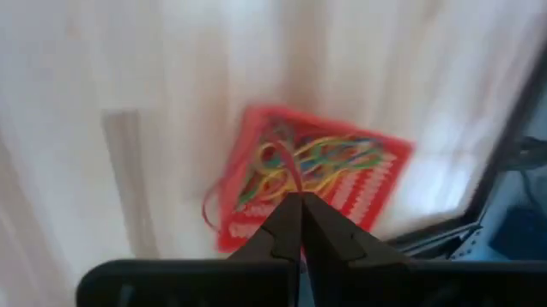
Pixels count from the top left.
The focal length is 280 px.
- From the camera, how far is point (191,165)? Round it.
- ~0.22 m.
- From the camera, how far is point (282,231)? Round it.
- ~0.07 m.
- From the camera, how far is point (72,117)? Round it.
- ~0.18 m.
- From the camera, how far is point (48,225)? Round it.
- ~0.20 m.
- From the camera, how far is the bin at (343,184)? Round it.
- ~0.30 m.
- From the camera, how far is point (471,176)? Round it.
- ~0.41 m.
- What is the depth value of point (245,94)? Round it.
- ~0.22 m.
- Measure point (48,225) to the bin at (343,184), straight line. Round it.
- ~0.26 m.
